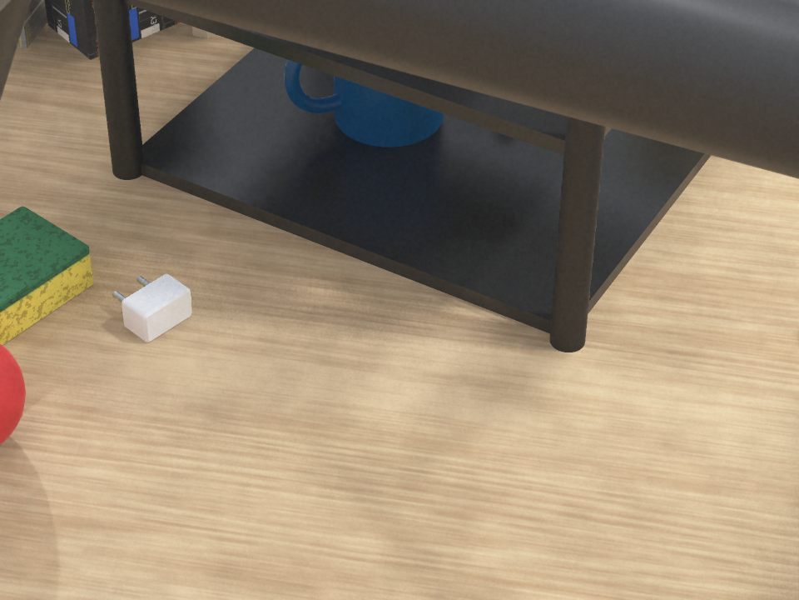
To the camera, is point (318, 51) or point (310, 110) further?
point (310, 110)

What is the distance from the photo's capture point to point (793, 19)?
2.139 feet

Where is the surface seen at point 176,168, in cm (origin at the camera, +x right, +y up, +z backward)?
(-14.4, 8.5, -124.7)

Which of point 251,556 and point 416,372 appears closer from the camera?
point 251,556

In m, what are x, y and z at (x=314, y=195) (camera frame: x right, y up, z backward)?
(-0.054, 0.066, -1.227)

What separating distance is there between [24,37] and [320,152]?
0.823ft

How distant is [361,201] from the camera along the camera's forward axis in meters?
1.223

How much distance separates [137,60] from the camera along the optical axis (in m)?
1.357

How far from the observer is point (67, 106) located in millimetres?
1315

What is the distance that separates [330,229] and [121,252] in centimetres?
13.1

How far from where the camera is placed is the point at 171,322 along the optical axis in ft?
3.744

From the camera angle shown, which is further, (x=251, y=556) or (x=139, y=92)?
(x=139, y=92)

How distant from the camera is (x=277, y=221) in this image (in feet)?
3.984

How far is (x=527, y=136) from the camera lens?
41.88 inches

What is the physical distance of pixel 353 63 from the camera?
1106 mm

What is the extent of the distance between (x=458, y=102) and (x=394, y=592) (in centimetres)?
27.6

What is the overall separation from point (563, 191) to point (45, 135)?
0.402m

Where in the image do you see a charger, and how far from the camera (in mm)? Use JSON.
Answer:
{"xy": [155, 307], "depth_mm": 1127}
